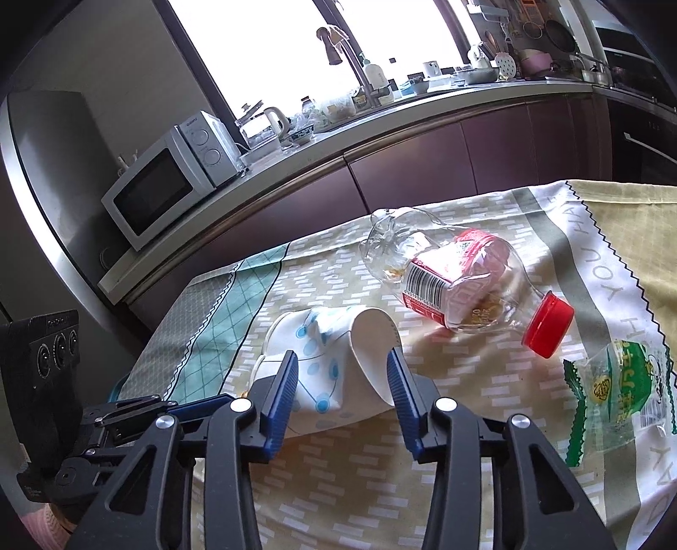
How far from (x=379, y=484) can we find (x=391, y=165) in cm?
61.7

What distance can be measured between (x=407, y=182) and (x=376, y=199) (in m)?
0.09

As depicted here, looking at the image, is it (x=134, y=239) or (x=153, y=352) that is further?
(x=134, y=239)

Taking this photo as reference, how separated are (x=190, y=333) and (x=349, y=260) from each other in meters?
0.22

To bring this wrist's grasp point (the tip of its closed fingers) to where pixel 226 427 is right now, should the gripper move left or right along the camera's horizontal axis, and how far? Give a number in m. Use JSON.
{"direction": "left", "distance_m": 0.036}

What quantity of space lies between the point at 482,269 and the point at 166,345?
368mm

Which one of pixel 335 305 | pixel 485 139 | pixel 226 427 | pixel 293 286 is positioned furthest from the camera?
pixel 485 139

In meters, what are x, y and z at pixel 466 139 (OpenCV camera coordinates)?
(0.345, -0.418, 0.555)

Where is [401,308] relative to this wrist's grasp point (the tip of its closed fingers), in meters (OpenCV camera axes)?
(0.044, -0.026, 0.057)

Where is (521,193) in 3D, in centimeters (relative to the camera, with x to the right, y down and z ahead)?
(19.0, -10.4, 20.9)

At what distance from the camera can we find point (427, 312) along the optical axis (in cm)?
14.3

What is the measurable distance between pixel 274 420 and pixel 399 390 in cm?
4.7

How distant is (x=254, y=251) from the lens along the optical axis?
59.7 cm

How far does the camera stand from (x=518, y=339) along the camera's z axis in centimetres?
12.6

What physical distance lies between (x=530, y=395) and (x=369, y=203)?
1.873 ft

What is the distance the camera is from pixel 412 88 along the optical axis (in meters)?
0.86

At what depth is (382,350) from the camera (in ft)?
0.41

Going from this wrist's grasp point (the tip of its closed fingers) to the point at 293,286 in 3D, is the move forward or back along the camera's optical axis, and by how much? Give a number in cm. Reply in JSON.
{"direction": "forward", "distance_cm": 13.8}

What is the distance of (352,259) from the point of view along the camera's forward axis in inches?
9.99

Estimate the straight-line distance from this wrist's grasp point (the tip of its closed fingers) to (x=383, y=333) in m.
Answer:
0.03

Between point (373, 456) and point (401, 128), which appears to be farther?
point (401, 128)

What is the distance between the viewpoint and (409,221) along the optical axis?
0.581 ft

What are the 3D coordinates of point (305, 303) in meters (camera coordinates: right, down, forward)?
(-0.032, 0.010, 0.236)

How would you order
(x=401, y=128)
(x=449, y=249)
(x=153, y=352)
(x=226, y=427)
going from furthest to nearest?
(x=401, y=128) → (x=153, y=352) → (x=449, y=249) → (x=226, y=427)

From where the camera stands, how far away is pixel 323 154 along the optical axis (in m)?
0.52

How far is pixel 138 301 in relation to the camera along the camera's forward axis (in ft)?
1.89

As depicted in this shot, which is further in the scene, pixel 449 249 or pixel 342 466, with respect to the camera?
pixel 449 249
